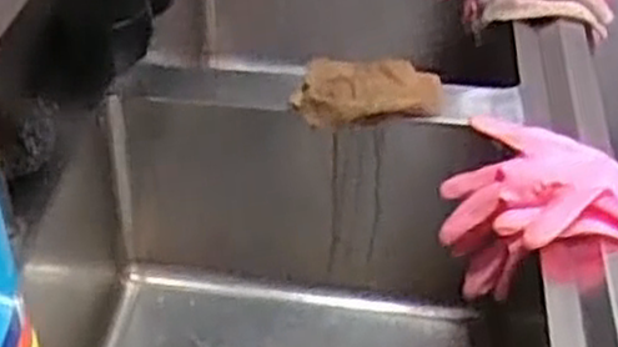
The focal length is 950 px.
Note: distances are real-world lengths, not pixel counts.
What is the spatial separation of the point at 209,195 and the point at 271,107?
0.139 metres

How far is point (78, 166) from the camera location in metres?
0.987

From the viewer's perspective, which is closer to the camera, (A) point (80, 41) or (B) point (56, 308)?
(A) point (80, 41)

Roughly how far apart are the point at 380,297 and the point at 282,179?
175 millimetres

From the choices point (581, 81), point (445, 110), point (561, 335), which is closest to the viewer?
point (561, 335)

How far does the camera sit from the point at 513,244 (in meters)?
0.813

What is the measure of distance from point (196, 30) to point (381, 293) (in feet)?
2.224

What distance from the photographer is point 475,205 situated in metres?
0.860

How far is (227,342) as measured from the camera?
1.040 metres

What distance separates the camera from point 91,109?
3.162 ft

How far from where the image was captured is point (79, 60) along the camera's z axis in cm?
96.6

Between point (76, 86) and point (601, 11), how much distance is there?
0.600m

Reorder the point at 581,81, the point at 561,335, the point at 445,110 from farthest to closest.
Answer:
the point at 581,81 → the point at 445,110 → the point at 561,335

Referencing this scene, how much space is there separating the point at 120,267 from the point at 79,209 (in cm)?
10.5

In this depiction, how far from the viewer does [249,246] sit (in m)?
1.086

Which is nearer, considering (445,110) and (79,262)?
(445,110)

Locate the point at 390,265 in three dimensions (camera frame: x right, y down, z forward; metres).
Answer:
(0.090, 0.103, 1.086)

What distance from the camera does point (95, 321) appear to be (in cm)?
112.6

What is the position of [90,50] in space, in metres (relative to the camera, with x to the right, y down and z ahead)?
(-0.227, -0.128, 0.973)

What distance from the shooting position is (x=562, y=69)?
1.066 meters

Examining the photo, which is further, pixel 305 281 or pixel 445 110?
pixel 305 281

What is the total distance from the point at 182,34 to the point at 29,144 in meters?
0.768

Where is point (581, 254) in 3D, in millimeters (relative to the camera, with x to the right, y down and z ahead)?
(220, 65, 803)
